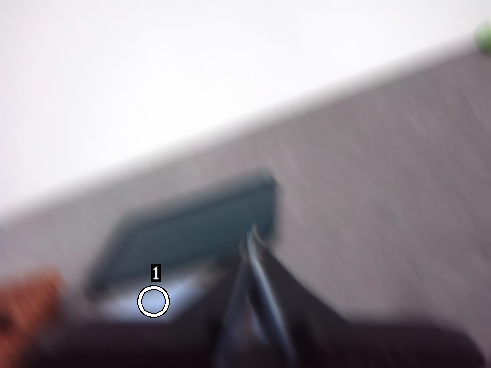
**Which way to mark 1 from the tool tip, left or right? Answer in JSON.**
{"estimate": "left"}

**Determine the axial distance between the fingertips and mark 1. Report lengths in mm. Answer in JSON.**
{"estimate_mm": 179}

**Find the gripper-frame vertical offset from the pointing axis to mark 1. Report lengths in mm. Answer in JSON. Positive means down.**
{"down_mm": 166}

